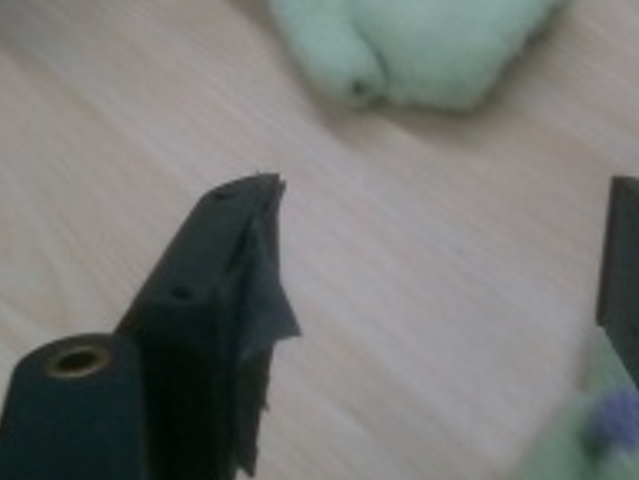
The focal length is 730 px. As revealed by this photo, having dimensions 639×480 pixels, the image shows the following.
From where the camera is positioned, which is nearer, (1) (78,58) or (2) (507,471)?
(2) (507,471)

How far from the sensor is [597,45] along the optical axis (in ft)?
0.69

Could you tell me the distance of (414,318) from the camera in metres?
0.18

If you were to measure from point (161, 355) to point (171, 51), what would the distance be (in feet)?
0.59

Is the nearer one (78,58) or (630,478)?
(630,478)

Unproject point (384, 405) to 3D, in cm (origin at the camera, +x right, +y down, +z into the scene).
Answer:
(1.5, 3.7, 16.8)

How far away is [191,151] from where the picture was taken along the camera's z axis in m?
0.21

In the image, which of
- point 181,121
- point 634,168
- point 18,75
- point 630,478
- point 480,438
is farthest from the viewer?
point 18,75

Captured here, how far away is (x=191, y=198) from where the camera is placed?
8.06 inches

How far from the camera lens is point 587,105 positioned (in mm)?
199

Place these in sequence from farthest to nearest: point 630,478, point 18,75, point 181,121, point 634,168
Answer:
point 18,75 > point 181,121 > point 634,168 > point 630,478

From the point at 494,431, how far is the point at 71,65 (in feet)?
0.57

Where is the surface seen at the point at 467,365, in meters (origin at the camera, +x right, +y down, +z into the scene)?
(0.035, 0.029, 0.169)

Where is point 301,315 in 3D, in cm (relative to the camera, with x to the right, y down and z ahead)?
(-0.4, 1.8, 18.2)

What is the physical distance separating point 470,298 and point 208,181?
0.265 feet

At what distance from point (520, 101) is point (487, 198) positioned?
3.4 cm

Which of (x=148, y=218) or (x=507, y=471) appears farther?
(x=148, y=218)

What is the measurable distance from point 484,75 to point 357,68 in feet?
0.12

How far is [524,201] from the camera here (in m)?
0.19

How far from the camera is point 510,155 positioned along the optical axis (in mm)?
195

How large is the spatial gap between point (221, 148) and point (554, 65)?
101 millimetres

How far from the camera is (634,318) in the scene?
9.3 centimetres

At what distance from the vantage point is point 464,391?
16.6 cm
